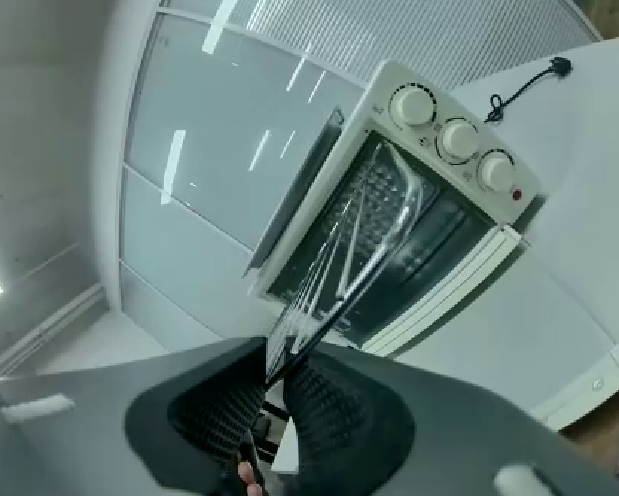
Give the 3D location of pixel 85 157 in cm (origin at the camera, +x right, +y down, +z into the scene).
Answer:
(-190.7, -75.7, 127.3)

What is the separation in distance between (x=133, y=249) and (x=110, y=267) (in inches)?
26.15

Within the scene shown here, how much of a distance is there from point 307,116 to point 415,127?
0.852m

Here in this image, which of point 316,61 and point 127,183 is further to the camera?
point 127,183

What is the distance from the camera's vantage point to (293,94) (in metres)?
0.879

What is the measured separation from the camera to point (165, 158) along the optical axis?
3.830ft

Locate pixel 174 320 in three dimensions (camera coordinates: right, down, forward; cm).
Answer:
(-137.0, 78.8, 204.1)

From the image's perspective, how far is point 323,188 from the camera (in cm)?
27.4

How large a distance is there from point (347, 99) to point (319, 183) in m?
0.818

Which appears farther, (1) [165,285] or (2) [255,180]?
(1) [165,285]

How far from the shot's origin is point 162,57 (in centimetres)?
84.1

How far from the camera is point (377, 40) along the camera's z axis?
70.0 cm

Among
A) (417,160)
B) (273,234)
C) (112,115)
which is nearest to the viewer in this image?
(417,160)

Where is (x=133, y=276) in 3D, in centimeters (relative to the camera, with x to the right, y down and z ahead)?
(-176.9, 32.4, 187.0)

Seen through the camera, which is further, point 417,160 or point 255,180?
point 255,180

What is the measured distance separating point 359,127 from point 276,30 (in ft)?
3.233

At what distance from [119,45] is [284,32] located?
117.1 cm

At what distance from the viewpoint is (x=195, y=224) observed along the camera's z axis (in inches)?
53.64

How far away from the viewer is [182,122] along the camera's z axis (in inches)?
40.59

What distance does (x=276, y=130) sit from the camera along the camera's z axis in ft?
3.208

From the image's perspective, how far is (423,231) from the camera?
45.5cm

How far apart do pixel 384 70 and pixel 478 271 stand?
0.875ft

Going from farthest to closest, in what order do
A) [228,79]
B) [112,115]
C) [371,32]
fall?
[112,115]
[228,79]
[371,32]
